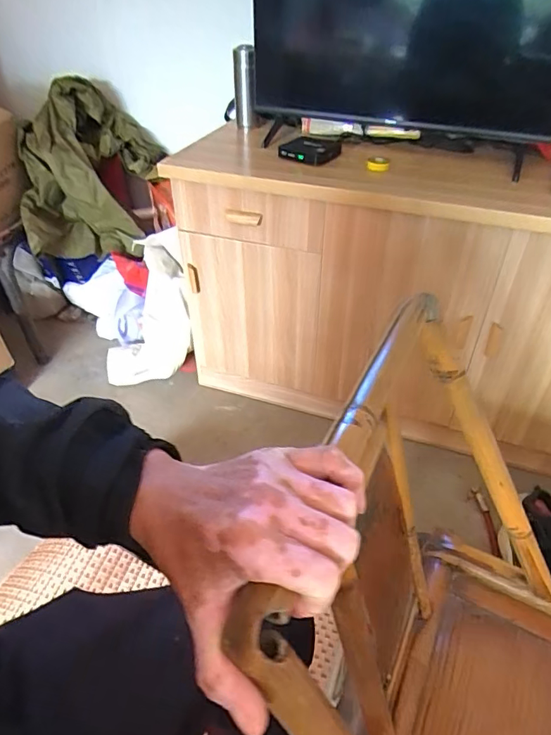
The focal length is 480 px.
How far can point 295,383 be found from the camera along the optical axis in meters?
1.489

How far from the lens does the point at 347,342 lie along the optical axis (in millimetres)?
1348

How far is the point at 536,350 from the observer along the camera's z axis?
1116 millimetres

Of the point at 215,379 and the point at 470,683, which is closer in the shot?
the point at 470,683

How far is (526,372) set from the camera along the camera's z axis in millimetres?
1162

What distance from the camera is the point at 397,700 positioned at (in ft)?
1.822

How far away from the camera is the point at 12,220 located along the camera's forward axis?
1584 mm

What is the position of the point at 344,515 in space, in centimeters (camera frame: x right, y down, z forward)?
(4.1, 8.9, 29.1)

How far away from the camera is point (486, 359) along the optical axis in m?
1.178

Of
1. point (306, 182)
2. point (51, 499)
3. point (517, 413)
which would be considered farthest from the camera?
point (517, 413)

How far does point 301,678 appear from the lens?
0.265 metres

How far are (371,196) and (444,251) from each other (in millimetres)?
198

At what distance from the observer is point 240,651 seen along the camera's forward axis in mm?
254

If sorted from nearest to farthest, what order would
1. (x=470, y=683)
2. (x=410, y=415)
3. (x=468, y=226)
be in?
(x=470, y=683) < (x=468, y=226) < (x=410, y=415)

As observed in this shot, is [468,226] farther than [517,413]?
No

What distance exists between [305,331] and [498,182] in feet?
1.951

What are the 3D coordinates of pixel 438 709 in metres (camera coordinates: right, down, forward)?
(0.190, 0.399, 0.565)

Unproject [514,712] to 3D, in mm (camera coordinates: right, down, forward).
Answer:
(281, 405, 569)

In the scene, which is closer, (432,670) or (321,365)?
(432,670)

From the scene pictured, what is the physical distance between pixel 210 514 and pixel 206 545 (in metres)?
0.017

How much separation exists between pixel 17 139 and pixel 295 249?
1.050m

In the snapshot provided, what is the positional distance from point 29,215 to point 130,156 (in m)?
0.417

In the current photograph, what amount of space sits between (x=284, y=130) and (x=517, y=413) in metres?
0.991
